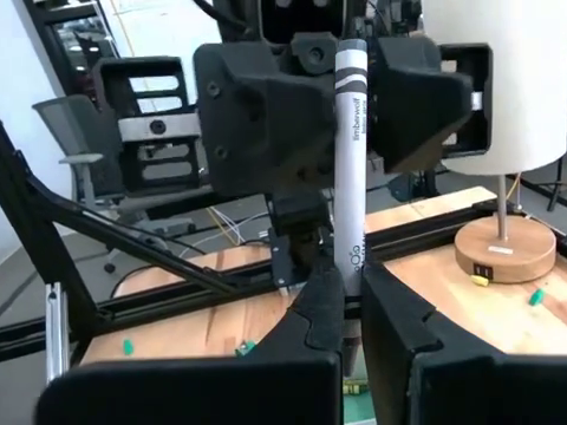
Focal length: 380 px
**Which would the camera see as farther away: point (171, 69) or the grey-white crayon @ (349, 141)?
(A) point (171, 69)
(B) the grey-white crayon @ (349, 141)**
(A) point (171, 69)

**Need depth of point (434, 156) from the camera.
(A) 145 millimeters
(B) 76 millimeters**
(A) 145 millimeters

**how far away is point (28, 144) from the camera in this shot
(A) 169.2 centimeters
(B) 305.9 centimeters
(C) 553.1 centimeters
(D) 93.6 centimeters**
(B) 305.9 centimeters

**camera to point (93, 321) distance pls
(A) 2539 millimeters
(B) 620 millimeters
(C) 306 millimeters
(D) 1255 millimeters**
(B) 620 millimeters

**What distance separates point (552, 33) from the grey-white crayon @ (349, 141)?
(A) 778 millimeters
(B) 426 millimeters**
(B) 426 millimeters

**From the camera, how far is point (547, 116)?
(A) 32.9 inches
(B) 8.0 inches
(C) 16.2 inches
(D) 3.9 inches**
(C) 16.2 inches

